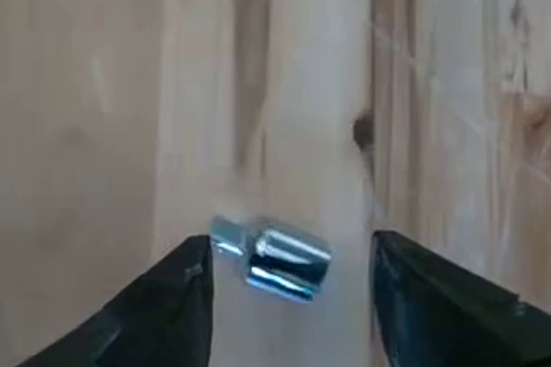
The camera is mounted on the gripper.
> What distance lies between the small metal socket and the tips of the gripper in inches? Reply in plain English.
Looks like 0.3 inches.
